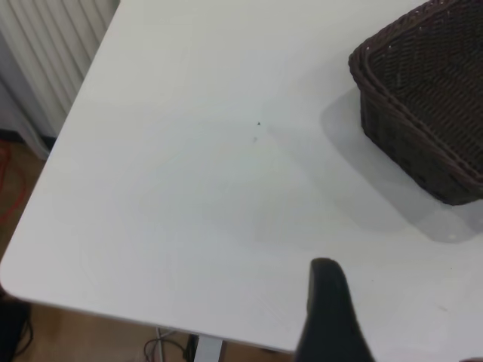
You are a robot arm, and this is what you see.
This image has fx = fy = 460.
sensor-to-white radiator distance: 35.4 inches
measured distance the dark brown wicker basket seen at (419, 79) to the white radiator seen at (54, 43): 27.3 inches
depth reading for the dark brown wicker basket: 20.9 inches
